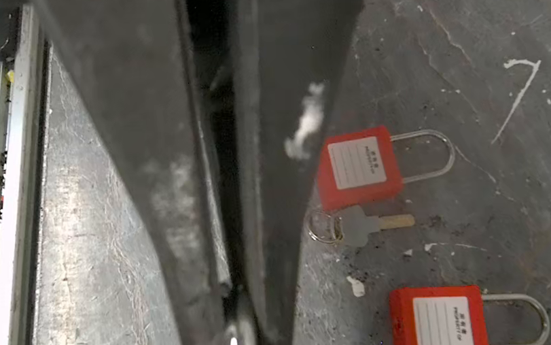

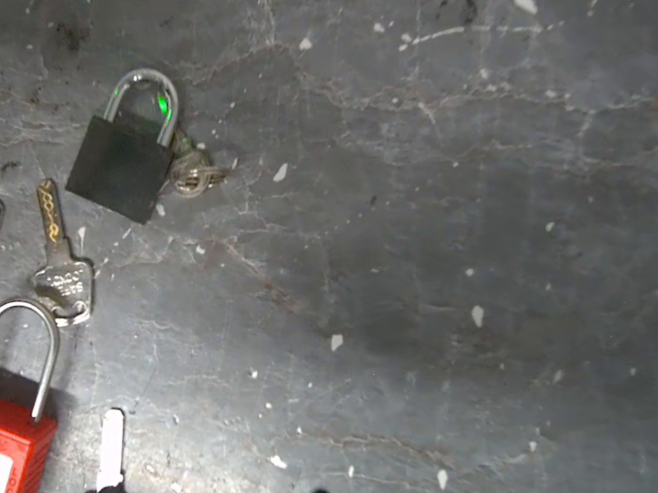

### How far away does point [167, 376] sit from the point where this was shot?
170 mm

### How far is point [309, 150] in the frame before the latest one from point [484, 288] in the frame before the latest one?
254 mm

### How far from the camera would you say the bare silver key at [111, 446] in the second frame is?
167 mm

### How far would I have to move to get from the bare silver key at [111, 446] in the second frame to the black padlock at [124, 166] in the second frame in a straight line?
100 mm

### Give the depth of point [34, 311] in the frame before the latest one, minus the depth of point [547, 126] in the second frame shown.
63 mm

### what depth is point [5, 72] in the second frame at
159 mm

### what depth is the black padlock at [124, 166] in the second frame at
156 mm

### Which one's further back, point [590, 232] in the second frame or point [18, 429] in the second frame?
point [590, 232] in the second frame

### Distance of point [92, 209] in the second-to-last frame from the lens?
275 mm

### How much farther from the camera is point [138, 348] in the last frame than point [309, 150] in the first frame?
96 mm

